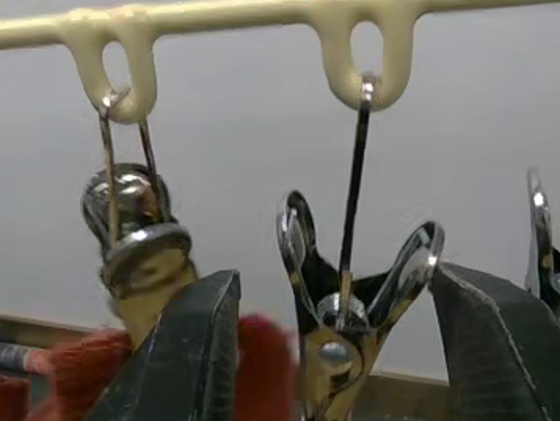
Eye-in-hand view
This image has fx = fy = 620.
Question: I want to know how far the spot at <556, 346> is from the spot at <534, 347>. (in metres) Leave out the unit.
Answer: 0.003

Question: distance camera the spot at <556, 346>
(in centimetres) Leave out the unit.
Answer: 7.3

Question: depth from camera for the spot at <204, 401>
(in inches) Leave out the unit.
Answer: 2.7

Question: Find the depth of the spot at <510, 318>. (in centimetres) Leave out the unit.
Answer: 7.8

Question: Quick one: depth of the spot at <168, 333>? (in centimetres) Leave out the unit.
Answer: 7.9

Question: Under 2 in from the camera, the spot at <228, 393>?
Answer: No

